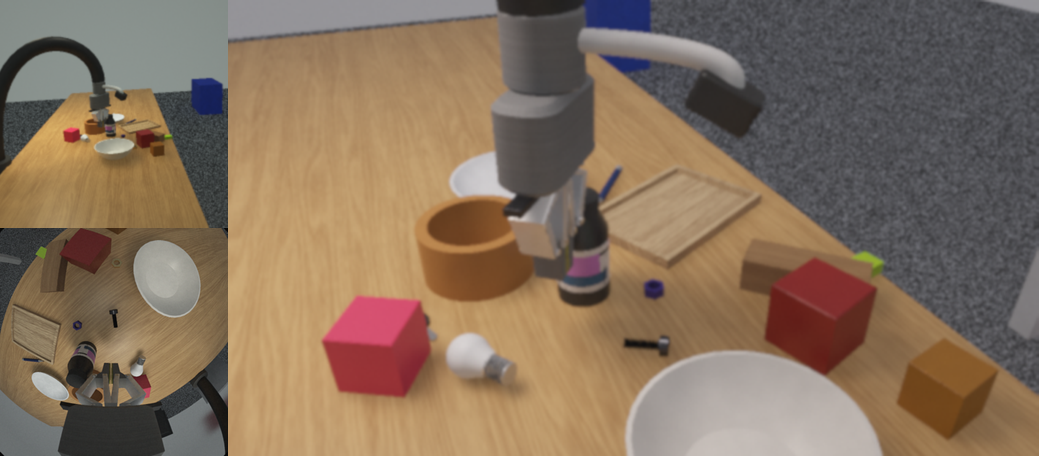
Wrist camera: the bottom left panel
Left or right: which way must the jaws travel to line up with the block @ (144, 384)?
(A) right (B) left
(A)
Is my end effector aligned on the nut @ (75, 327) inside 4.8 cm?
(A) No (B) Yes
(A)
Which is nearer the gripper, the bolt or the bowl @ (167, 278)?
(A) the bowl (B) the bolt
(B)
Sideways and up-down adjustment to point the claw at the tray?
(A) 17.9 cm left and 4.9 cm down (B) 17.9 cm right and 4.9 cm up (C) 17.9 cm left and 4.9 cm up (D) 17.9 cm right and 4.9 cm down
(C)
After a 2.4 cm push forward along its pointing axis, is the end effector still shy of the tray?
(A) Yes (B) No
(A)
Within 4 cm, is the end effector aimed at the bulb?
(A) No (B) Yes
(A)
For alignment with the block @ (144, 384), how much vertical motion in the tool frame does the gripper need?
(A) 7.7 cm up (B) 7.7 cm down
(B)
